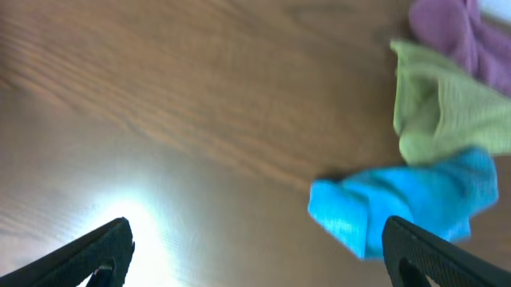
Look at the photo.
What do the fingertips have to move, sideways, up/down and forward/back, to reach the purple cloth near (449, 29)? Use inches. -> Go 10.2 inches right, 2.6 inches up and 11.9 inches forward.
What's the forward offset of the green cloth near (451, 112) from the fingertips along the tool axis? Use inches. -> Roughly 8.1 inches.
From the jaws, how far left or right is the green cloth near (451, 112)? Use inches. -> Probably 8.7 inches right.
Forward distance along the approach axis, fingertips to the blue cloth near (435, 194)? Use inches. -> About 7.8 inches, forward only.
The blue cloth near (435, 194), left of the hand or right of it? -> From what I can see, right.
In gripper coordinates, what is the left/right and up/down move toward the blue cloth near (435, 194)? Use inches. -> In the gripper's own frame, pointing the fingers straight at the blue cloth near (435, 194) calls for a shift of 9.1 inches right and 4.9 inches down.
